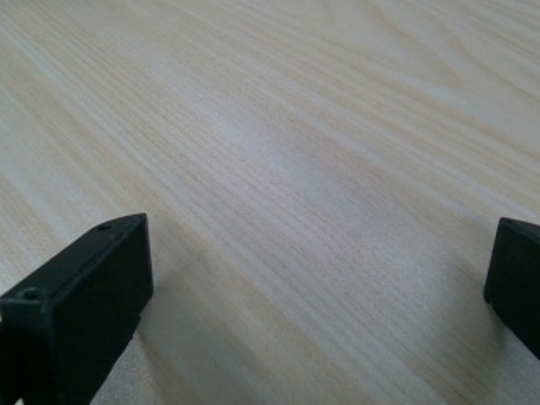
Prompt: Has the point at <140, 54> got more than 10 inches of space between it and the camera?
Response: no

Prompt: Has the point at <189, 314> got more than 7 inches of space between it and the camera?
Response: no

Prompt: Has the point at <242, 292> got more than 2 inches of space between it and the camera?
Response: yes

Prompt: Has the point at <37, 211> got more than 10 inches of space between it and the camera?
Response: no

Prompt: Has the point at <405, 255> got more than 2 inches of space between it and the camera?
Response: yes

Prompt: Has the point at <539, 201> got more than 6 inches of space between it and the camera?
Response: no

